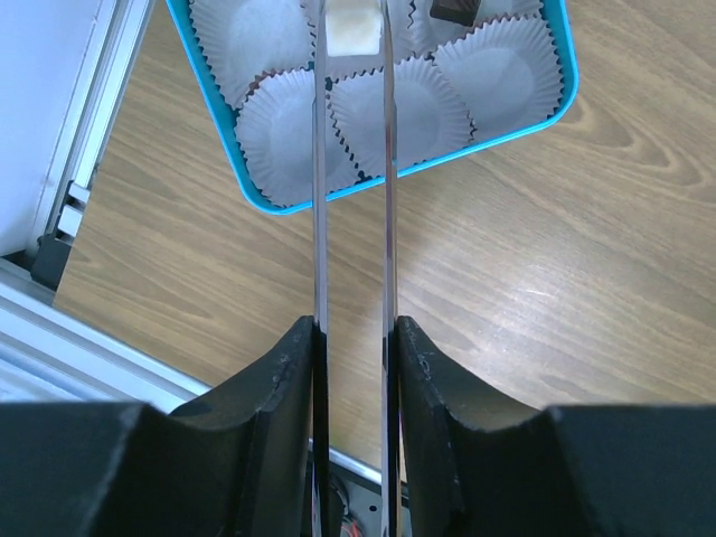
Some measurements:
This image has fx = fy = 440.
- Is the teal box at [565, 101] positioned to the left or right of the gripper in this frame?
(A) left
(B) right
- (B)
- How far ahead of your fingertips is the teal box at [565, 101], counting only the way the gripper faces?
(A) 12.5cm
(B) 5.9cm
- (A)
